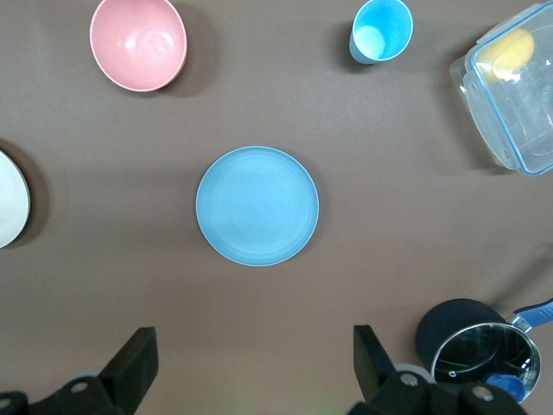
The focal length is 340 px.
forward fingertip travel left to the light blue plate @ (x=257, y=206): 0.409 m
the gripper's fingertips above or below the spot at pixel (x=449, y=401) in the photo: above
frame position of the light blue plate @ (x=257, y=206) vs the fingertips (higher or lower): higher
